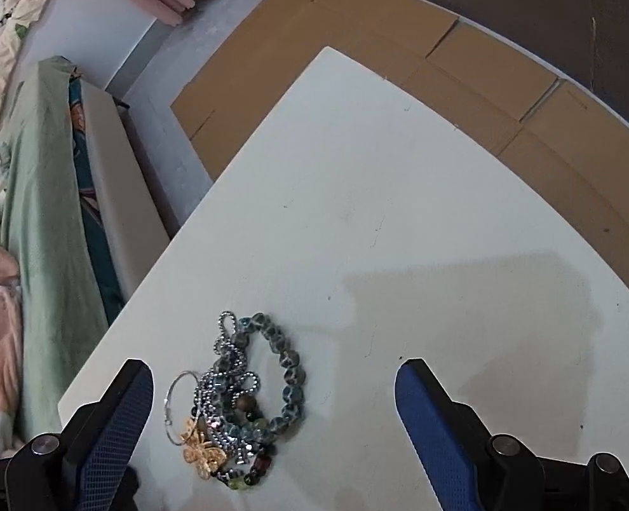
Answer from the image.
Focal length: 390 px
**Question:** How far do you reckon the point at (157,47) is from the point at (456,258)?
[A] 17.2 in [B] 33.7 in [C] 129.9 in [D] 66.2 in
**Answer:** D

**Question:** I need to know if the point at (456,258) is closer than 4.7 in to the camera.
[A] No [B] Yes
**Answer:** A

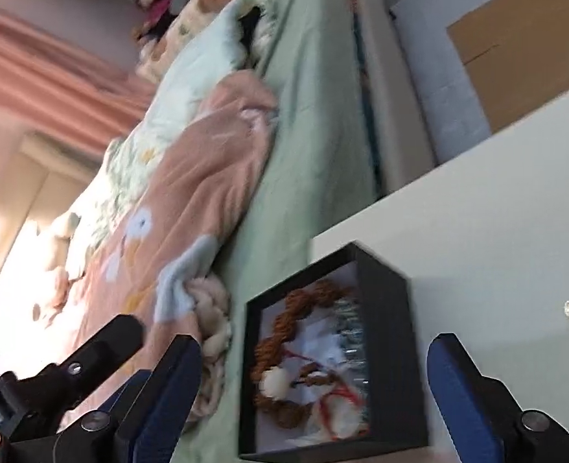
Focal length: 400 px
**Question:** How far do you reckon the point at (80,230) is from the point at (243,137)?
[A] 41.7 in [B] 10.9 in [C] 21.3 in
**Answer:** A

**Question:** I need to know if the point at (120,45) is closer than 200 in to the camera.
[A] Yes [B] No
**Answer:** A

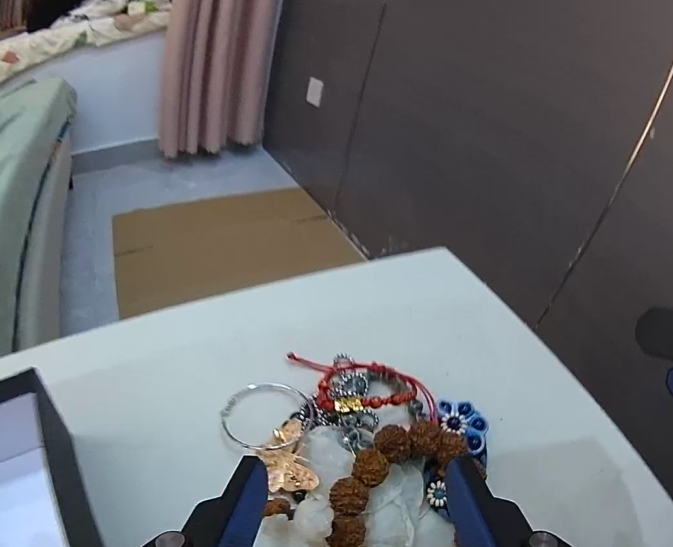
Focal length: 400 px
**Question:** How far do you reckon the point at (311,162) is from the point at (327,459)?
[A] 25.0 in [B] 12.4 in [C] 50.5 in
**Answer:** C

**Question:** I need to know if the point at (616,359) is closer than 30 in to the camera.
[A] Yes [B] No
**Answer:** A

